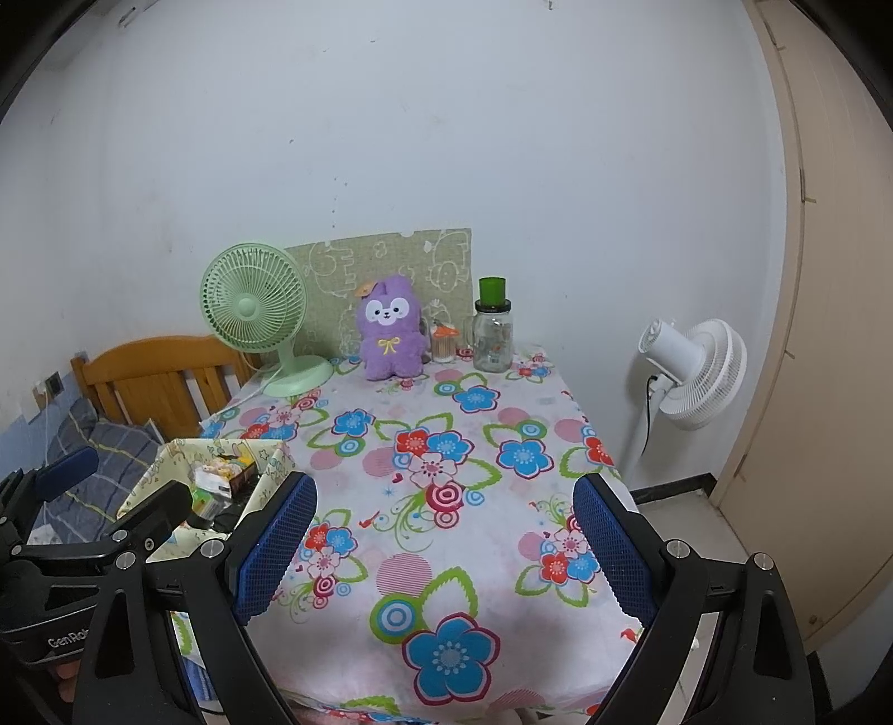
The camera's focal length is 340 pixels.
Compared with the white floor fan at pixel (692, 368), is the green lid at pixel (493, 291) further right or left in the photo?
left

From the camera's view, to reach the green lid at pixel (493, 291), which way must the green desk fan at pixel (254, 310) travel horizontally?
right

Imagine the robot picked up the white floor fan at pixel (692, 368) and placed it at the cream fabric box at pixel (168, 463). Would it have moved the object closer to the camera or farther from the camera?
closer

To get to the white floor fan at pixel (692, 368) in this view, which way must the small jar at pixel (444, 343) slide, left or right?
right

